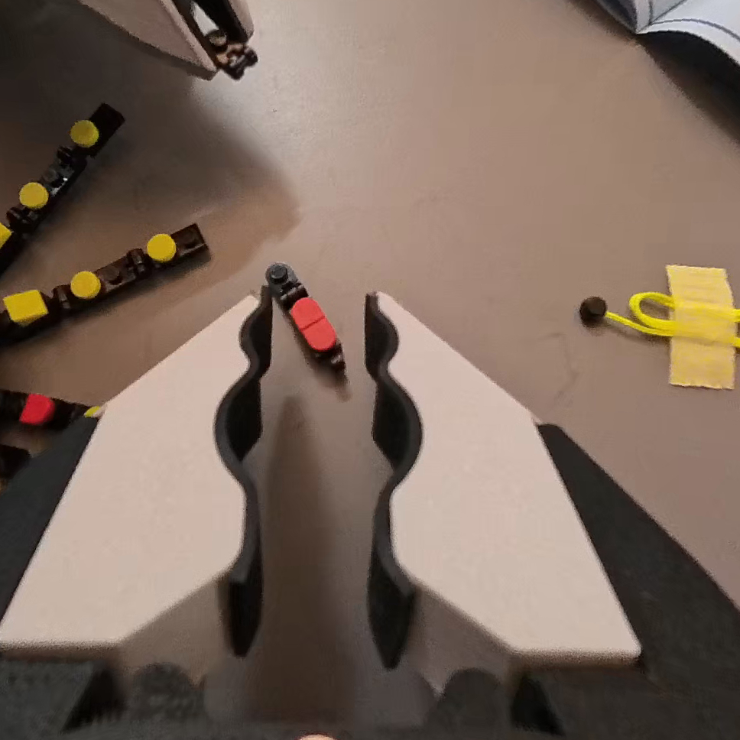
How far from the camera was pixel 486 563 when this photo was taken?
74 mm

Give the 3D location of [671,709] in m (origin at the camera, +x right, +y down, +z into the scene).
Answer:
(0.028, 0.032, 0.062)

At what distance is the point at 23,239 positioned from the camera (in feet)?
0.591

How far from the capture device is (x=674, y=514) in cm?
16.2

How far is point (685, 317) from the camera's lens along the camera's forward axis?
171 mm

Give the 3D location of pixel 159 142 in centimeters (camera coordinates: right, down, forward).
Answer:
(-6.8, -7.3, 19.0)

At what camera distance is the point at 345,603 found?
0.156m

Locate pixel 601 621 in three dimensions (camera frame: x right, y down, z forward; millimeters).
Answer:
(24, 27, 69)

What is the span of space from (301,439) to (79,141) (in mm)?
111

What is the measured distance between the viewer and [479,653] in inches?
2.67

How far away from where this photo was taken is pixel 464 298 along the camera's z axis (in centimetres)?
17.7

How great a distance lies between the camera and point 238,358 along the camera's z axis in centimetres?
10.6

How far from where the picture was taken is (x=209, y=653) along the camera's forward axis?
72mm
